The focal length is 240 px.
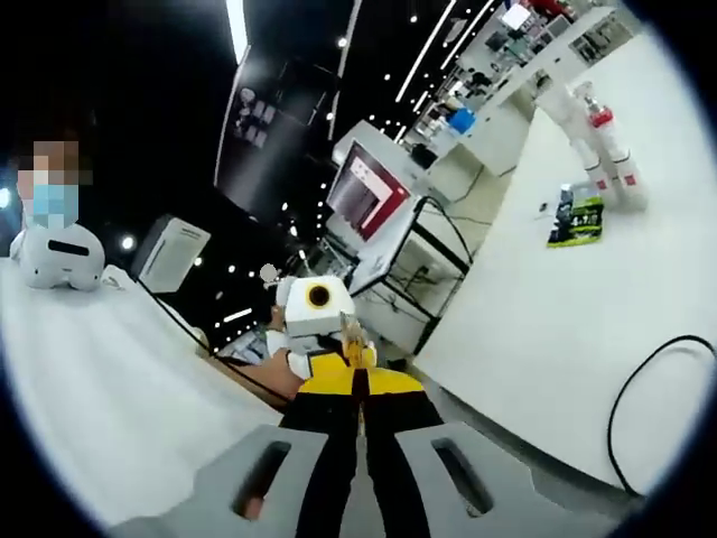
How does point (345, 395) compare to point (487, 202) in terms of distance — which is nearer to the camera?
point (345, 395)

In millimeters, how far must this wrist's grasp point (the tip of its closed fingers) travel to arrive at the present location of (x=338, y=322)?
125

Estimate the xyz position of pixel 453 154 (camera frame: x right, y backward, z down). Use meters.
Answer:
(1.437, -3.211, -1.728)

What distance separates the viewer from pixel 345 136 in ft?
14.494

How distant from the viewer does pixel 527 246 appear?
0.356 meters

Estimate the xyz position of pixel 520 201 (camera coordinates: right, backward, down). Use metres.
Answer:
(0.385, -0.465, -0.154)

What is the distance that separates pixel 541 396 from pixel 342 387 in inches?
9.26

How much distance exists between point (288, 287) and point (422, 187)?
4310mm

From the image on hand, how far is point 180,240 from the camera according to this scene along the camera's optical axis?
2027mm

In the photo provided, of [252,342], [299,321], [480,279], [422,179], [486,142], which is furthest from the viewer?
[252,342]

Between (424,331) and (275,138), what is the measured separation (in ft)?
5.772

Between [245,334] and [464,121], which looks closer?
[464,121]

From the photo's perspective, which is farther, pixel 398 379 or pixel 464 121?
pixel 464 121

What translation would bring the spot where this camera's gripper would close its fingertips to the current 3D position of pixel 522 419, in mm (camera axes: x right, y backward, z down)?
(162, -40, 110)

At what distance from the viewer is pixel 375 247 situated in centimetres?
69.4

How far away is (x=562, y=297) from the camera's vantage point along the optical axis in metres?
0.221

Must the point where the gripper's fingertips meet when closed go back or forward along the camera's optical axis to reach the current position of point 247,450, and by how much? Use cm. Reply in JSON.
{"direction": "back", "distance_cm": 8.2}

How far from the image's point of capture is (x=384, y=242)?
62.7 centimetres

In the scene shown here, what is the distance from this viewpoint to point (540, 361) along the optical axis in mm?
200

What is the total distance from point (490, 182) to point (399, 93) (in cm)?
324.2

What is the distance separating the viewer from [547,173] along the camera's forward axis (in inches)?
15.71

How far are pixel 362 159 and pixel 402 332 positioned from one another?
1540 millimetres

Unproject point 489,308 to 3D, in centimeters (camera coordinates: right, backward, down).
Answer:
(22.0, -36.2, 7.5)

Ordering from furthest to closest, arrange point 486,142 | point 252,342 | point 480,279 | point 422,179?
point 252,342, point 422,179, point 486,142, point 480,279

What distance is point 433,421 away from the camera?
0.063 m

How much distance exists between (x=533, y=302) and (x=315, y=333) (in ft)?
0.976

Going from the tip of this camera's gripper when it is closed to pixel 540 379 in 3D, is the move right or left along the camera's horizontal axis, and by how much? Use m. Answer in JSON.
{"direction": "right", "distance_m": 0.188}
